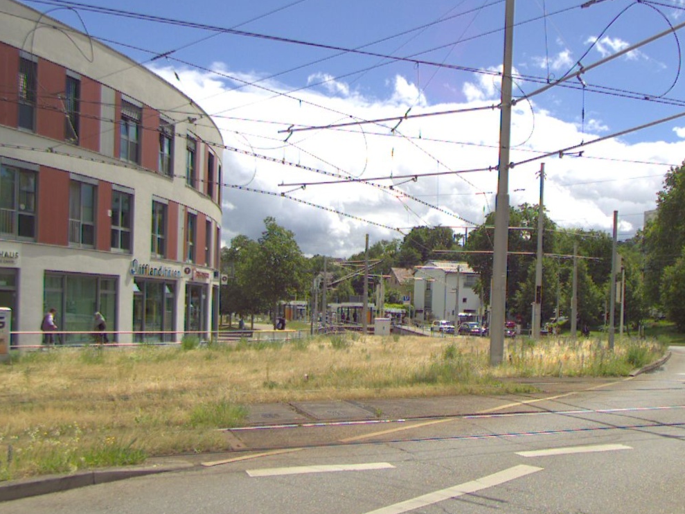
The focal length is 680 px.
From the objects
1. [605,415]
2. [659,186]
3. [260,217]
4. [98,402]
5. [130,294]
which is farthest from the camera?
[659,186]

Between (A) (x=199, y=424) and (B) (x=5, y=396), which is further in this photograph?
(B) (x=5, y=396)

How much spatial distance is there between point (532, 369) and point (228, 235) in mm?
51144

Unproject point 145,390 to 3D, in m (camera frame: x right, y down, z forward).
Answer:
(-3.60, 2.34, 12.40)

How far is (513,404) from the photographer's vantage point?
424 inches

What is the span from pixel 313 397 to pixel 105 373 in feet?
19.1

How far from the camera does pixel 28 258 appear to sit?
87.1ft

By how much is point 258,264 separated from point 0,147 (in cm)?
2389

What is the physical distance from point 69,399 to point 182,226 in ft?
88.5

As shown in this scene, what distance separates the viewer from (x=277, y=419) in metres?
9.35

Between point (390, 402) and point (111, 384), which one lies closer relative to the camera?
point (390, 402)

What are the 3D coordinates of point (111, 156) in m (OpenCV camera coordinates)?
(-10.22, -4.20, 30.80)

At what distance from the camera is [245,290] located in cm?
4654

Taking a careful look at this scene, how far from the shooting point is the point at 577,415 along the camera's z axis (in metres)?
9.72

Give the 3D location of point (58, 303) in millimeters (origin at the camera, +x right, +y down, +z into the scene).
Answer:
(-11566, 1824, 27998)

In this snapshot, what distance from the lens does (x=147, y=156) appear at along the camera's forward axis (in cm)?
3346

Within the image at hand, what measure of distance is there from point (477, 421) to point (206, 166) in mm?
35669

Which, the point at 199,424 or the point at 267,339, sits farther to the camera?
the point at 267,339

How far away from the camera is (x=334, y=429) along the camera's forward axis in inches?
337

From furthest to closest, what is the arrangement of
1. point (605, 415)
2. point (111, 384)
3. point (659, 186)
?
point (659, 186), point (111, 384), point (605, 415)

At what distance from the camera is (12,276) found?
85.5 ft

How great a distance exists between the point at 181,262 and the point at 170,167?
15.8ft

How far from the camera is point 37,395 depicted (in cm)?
1155
